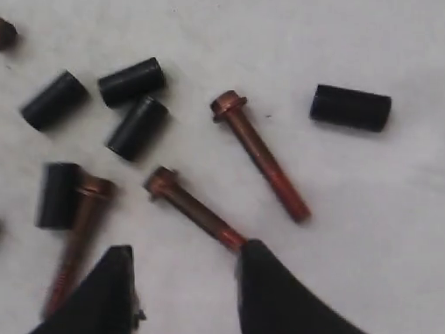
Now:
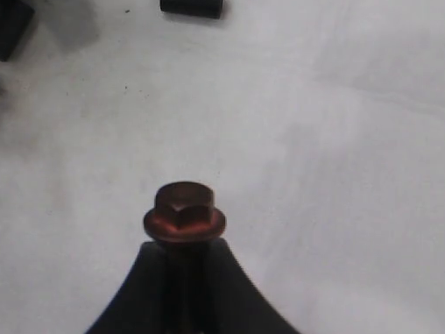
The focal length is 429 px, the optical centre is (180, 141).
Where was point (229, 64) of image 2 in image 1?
[391, 187]
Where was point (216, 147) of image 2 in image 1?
[373, 291]
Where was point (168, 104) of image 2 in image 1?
[313, 229]
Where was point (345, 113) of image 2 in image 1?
out of view
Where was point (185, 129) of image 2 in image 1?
[333, 262]
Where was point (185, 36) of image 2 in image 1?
[337, 148]
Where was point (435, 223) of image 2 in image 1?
out of view
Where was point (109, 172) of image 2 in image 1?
hidden
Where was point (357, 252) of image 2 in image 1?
out of view
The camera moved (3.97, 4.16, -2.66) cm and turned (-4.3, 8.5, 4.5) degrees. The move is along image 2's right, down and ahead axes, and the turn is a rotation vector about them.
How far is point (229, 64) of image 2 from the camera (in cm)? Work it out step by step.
Same point in image 1: (391, 187)
Lens distortion: small
Without the rotation = (391, 187) rotated by (4.3, -8.5, -4.5) degrees = (318, 140)
Disparity in x = 318 − 229 = 89 px
Pixels from centre = 318 − 180 = 138 px
Depth = (focal length × move right − pixels from centre × move ahead) / disparity = (429 × 3.97 − 138 × (-2.66)) / 89 = (1703.13 − (-367.08)) / 89 = 2070.21 / 89 = 23.3 cm
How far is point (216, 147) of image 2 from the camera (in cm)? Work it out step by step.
Same point in image 1: (373, 291)
Lens distortion: small
Without the rotation = (373, 291) rotated by (4.3, -8.5, -4.5) degrees = (307, 237)
Disparity in x = 307 − 216 = 91 px
Pixels from centre = 307 − 180 = 127 px
Depth = (focal length × move right − pixels from centre × move ahead) / disparity = (429 × 3.97 − 127 × (-2.66)) / 91 = (1703.13 − (-337.82)) / 91 = 2040.95 / 91 = 22.4 cm
